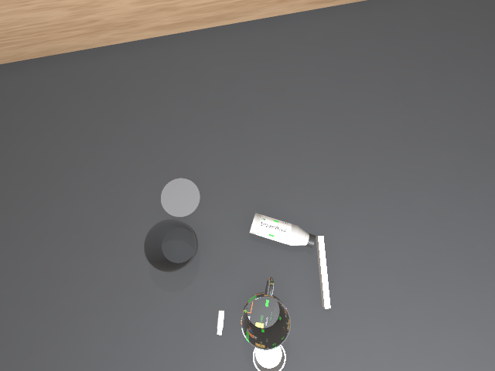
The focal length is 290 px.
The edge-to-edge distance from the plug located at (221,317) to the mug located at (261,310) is 5 centimetres.
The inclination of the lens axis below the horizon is 79 deg.
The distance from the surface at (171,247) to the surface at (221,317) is 19 centimetres.
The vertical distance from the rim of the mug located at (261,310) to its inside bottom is 10 centimetres.
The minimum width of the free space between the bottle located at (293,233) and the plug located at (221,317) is 18 centimetres.
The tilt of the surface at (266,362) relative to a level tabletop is 0 deg.
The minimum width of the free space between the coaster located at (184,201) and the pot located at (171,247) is 2 centimetres.
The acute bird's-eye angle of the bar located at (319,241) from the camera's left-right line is 87 deg.
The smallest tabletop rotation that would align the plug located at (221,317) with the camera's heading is 6 deg.
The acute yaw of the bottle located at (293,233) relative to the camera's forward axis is 72 deg.
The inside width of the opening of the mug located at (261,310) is 9 centimetres.
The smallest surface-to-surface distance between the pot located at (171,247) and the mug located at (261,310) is 14 centimetres.
